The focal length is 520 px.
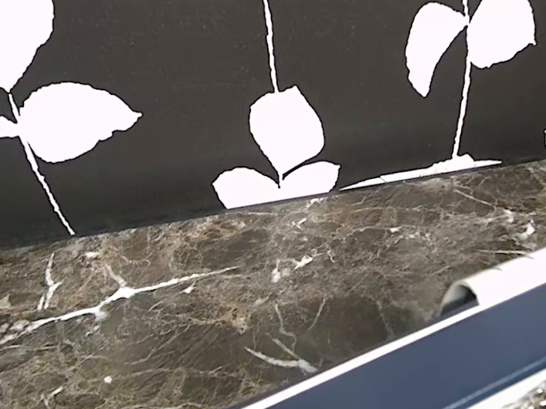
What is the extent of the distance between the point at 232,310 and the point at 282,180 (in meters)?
0.18

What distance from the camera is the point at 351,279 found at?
0.46 meters

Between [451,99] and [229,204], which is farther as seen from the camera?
[229,204]

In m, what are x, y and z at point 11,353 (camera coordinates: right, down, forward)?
(-0.205, 0.111, 0.453)

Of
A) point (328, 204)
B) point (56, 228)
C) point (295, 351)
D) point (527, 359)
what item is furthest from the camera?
point (56, 228)

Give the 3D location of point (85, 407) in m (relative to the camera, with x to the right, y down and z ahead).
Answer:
(-0.132, 0.138, 0.401)

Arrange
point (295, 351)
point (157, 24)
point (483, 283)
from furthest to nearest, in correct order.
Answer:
point (157, 24), point (295, 351), point (483, 283)

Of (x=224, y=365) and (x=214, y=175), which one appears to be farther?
(x=214, y=175)

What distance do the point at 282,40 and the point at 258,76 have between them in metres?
0.04

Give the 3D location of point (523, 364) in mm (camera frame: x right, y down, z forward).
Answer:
(63, 37, 123)

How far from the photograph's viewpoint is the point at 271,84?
0.52 m

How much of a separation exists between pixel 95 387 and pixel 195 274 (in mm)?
120

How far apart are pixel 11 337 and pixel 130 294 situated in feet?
0.31

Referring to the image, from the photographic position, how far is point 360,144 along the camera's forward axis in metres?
0.57

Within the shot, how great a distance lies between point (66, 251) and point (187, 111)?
173mm

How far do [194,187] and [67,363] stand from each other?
208mm

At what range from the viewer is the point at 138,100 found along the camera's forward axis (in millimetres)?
515

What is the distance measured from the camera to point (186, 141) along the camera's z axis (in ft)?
1.79

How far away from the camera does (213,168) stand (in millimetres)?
565

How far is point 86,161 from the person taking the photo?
21.40 inches

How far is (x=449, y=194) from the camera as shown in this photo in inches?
21.00

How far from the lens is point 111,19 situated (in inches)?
18.50

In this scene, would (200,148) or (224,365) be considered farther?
(200,148)
